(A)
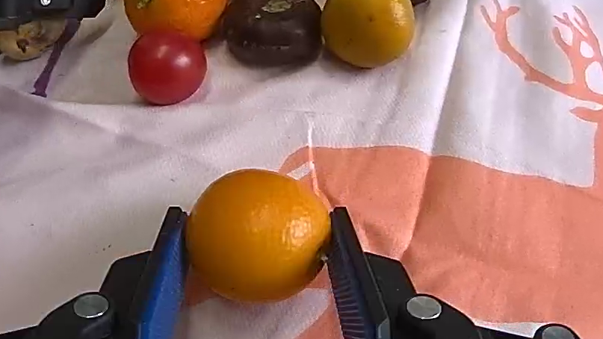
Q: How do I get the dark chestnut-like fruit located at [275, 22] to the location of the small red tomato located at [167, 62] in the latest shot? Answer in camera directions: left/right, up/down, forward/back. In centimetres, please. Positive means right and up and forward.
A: -4.0, -1.7, -1.4
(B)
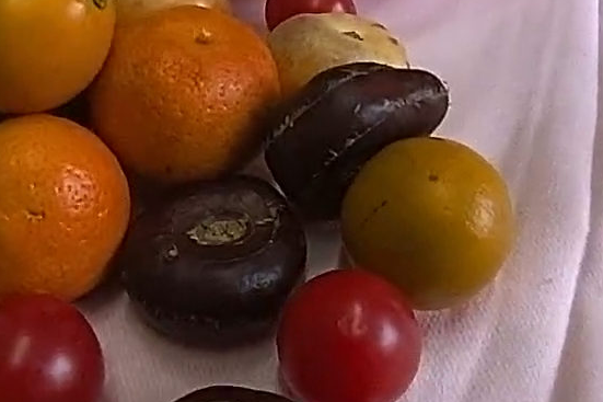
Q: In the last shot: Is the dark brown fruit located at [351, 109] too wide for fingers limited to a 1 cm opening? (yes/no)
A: Yes.
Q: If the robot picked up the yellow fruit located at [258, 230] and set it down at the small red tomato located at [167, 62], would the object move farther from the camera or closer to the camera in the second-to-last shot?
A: farther
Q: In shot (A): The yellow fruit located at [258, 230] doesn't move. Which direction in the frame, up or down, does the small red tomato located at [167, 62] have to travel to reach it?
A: down
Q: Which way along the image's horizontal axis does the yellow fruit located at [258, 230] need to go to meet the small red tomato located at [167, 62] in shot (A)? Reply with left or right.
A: left
